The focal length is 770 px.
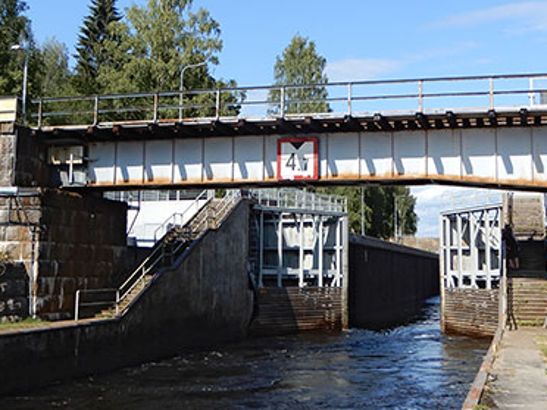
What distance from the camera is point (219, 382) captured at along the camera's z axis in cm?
2478

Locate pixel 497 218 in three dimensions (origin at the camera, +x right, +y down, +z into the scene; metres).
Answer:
(12.36, 0.73, 41.86)

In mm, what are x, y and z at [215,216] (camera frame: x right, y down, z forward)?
(-2867, 558, 38927)

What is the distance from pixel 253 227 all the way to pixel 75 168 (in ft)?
49.7

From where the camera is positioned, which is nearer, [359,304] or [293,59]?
[359,304]

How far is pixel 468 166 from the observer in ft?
88.9

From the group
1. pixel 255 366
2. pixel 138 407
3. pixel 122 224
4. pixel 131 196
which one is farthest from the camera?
pixel 131 196

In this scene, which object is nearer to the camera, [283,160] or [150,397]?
[150,397]

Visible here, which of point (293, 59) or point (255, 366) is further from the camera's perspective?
point (293, 59)

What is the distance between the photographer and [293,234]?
46.3 m

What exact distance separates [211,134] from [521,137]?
11553mm

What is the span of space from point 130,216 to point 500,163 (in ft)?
88.1

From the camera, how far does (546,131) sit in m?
26.4

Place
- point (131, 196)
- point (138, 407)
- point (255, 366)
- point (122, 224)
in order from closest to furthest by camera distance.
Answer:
point (138, 407)
point (255, 366)
point (122, 224)
point (131, 196)

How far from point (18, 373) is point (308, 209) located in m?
26.1

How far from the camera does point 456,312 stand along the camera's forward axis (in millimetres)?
43302

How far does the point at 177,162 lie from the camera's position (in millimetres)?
30396

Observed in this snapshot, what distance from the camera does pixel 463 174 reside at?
88.9 feet

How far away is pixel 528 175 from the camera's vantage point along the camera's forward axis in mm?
26601

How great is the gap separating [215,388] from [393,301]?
147 feet

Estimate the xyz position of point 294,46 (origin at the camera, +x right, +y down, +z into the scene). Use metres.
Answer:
(2.13, -15.67, 75.04)

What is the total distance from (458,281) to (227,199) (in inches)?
586

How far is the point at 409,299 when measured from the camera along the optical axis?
7857 centimetres
